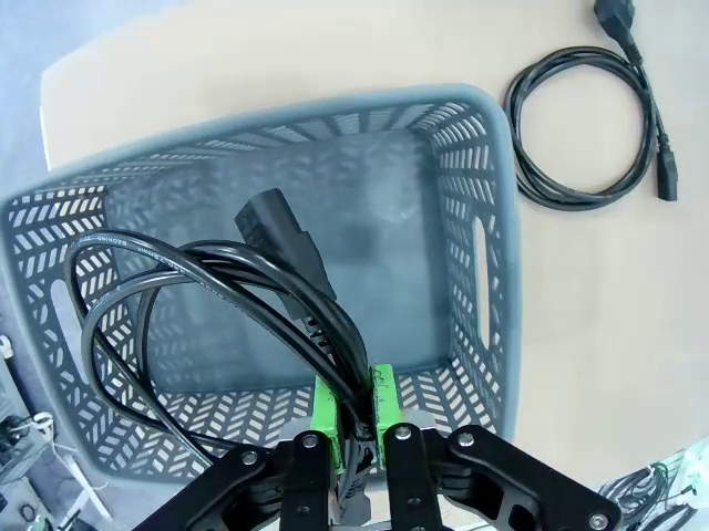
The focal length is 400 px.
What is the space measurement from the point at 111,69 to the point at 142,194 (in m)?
0.119

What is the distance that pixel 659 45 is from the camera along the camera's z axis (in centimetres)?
25.2

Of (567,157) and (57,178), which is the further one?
(567,157)

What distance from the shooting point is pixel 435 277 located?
0.317 m

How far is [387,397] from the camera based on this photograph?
0.122 m

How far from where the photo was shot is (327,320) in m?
0.129

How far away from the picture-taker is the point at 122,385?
0.971 ft

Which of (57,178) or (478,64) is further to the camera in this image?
(478,64)

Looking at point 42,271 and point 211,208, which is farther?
point 211,208

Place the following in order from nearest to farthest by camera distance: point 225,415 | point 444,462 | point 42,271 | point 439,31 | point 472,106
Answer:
1. point 444,462
2. point 472,106
3. point 42,271
4. point 439,31
5. point 225,415

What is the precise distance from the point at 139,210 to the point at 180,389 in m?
0.172

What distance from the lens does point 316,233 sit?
1.013 ft

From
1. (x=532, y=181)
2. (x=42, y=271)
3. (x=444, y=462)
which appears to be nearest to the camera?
(x=444, y=462)

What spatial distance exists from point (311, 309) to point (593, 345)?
33.2cm

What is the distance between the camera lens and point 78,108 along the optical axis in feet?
0.912

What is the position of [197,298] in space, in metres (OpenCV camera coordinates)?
(-0.133, 0.023, 0.324)

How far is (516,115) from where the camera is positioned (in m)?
0.269

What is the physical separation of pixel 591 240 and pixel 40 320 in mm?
438

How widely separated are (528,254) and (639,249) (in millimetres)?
123

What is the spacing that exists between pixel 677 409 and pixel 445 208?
1.377 feet

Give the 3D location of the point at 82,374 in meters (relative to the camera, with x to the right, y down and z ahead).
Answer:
(-0.206, 0.078, 0.247)

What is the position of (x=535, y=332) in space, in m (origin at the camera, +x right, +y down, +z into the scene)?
(0.164, 0.056, 0.335)

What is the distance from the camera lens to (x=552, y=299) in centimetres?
32.6
